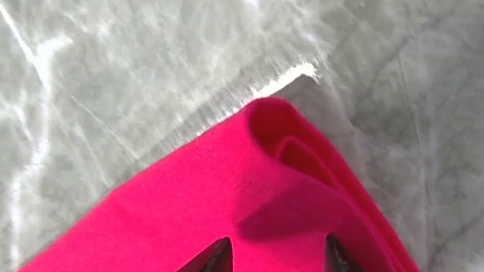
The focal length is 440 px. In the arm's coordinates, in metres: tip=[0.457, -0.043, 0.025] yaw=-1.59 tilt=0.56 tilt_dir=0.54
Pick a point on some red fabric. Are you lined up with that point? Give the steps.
Red fabric: at (262, 181)
Going straight down, the gripper lands at: (290, 232)
Error right in the picture ≈ -0.009 m
Error up in the picture ≈ 0.020 m
Picture right, in the arm's axes = (cos(yaw), sin(yaw)) = (cos(-1.59), sin(-1.59)) = (-0.019, -1.000)
Picture up, in the arm's axes = (-sin(yaw), cos(yaw)) = (1.000, -0.019)
Move = error right · picture right + error up · picture up = -0.009 · (-0.019, -1.000) + 0.020 · (1.000, -0.019) = (0.020, 0.009) m
Goal = tip + move = (0.457, -0.043) + (0.020, 0.009) = (0.477, -0.034) m
Distance to move = √(0.020² + 0.009²) = 0.022 m
Lined up (within 0.02 m)? 0.022 ≥ 0.02, so no
